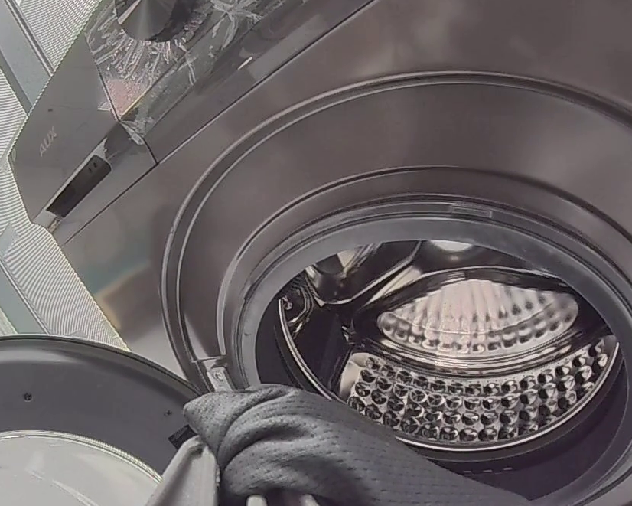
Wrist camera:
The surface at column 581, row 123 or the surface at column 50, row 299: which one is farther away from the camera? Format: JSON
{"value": "surface at column 50, row 299"}

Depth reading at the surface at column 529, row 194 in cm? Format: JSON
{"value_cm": 20.2}

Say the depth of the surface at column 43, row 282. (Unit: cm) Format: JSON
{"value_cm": 192.7}

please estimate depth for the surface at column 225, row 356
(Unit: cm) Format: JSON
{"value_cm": 36.3}

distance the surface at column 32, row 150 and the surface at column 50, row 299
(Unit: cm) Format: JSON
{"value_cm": 214.7}

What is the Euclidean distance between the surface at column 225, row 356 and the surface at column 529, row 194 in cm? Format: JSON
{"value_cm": 28.4}

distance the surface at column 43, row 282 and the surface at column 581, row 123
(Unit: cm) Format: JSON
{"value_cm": 243.4}

